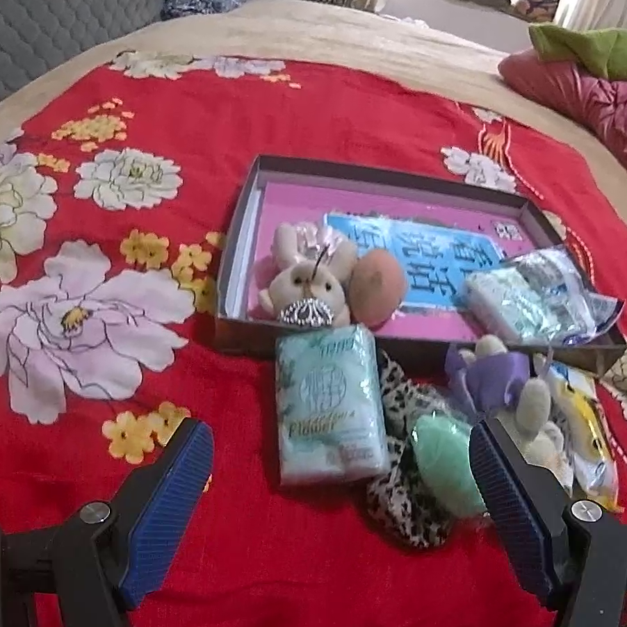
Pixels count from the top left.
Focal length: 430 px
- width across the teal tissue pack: 5 cm
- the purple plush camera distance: 23 cm
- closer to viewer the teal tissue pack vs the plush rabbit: The teal tissue pack
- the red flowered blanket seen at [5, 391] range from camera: 19 cm
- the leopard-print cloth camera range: 20 cm
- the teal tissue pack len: 8 cm
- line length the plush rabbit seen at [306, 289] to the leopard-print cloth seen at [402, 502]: 13 cm
